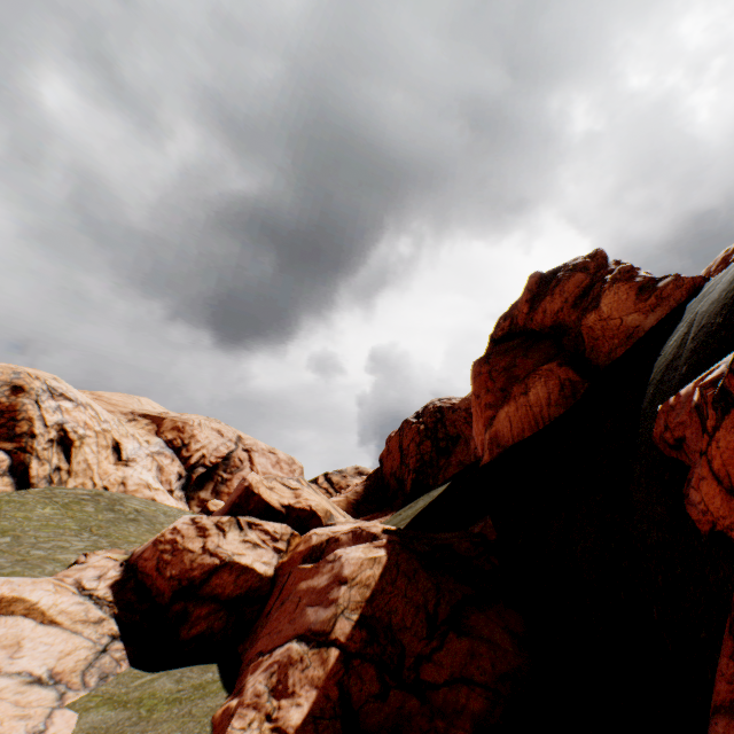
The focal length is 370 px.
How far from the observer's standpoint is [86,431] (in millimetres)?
39188

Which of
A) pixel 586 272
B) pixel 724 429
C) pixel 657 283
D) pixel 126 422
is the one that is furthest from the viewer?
pixel 126 422

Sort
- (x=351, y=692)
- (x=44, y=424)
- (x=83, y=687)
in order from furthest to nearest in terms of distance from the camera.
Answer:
(x=44, y=424) → (x=83, y=687) → (x=351, y=692)

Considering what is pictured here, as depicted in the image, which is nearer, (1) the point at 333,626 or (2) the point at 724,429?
(2) the point at 724,429

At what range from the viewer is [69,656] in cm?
1070

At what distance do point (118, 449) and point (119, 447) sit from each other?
7.7 inches

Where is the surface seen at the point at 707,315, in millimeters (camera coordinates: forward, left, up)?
(8094, -7499, 1126)

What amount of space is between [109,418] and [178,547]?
3799 centimetres

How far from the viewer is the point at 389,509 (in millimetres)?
32875

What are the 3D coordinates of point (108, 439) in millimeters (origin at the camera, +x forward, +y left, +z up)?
(42219, 29751, -8378)

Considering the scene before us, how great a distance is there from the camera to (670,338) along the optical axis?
10734 millimetres

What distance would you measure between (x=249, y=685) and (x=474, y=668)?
5.09 metres

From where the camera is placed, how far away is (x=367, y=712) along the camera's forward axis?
7.17 metres

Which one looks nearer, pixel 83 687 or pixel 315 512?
pixel 83 687

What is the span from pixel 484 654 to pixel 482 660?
132 millimetres

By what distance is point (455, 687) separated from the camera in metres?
7.23

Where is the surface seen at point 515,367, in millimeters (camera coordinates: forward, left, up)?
(20047, -8113, -31)

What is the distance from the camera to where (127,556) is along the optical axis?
1579 centimetres

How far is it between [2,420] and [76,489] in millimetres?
8770

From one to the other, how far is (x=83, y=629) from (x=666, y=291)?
2289cm

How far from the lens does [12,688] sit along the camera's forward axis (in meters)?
9.19

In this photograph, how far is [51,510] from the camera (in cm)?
2639

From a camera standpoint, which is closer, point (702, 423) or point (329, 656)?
point (702, 423)
